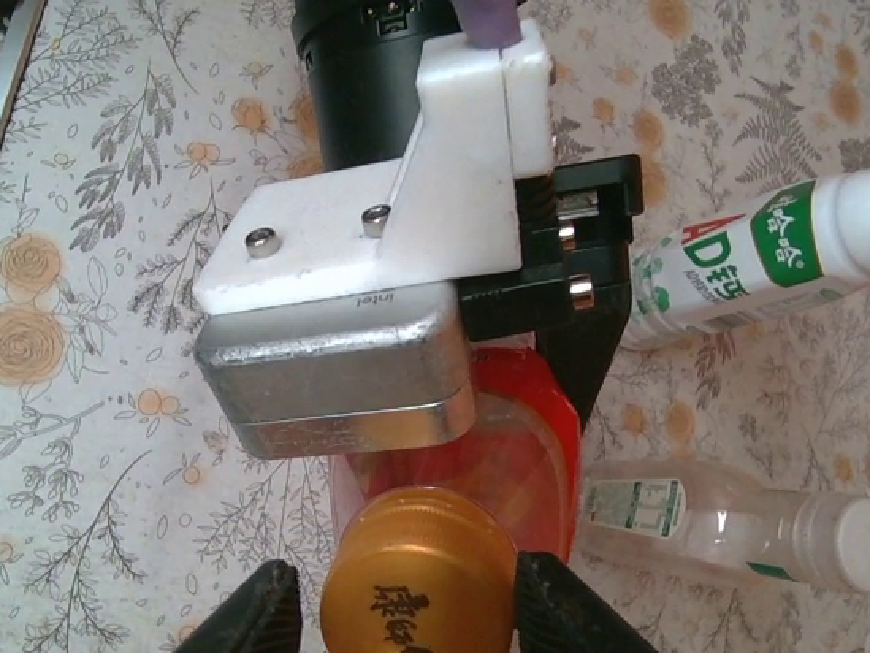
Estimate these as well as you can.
Query: If the gripper were lined up over the white cap at <854, 542> but meant to reach the red bottle at <517, 452>, which way should it shift in the image, right or left?
Options: right | left
Result: left
Query: Is pulling the white cap at <854, 542> to the right in the photo a way to move it away from the red bottle at <517, 452>?
Options: yes | no
Result: yes
Query: If the gripper always grabs whichever remaining object is closest to the camera, would it grab the orange cap at <415, 601> earlier than the white cap at <854, 542>?
Options: no | yes
Result: yes
